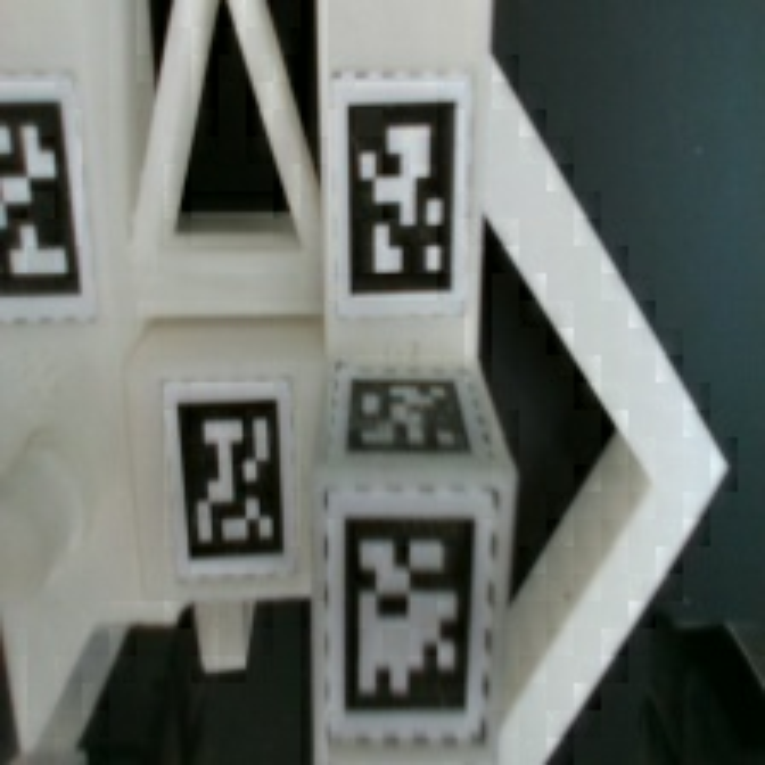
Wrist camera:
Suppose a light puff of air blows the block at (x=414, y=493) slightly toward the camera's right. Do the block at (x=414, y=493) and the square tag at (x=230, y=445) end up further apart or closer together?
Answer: further apart
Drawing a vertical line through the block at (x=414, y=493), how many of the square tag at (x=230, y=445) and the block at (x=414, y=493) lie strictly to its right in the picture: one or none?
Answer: none
